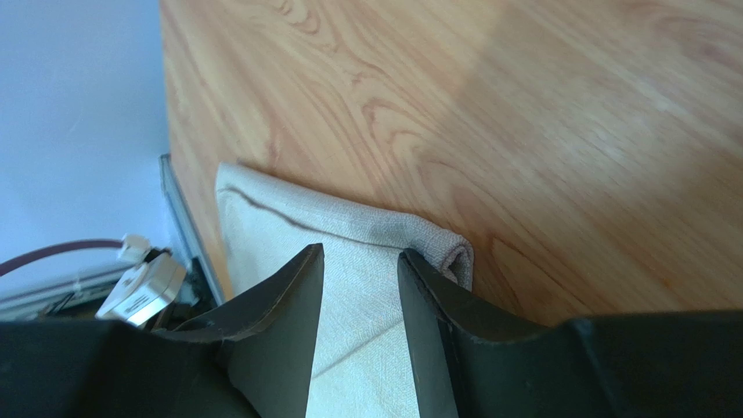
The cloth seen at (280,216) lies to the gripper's left.
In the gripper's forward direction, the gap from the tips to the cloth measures 6.2cm.
